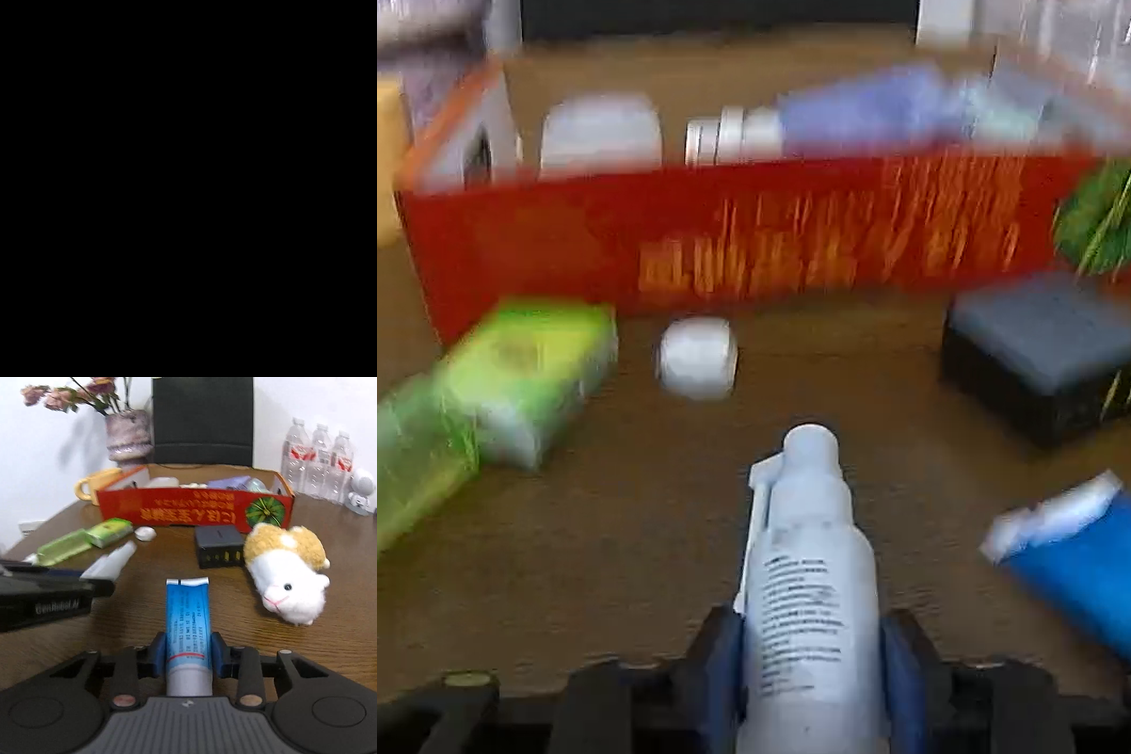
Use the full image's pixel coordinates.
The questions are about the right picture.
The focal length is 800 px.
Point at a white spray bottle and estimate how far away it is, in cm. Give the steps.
Pixel: (806, 619)
Endpoints: (741, 623), (881, 623)
Apparent size = 881 - 741 = 140 px
True size ~ 2.4 cm
Depth = focal length * true size / apparent size = 800 * 2.4 / 140 = 13.7 cm
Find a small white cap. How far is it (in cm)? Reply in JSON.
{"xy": [698, 357], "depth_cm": 27.5}
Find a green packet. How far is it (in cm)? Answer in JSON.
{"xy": [529, 374], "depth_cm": 24.7}
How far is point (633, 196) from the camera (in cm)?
27.0
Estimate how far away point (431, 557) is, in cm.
20.9
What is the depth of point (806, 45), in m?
0.453
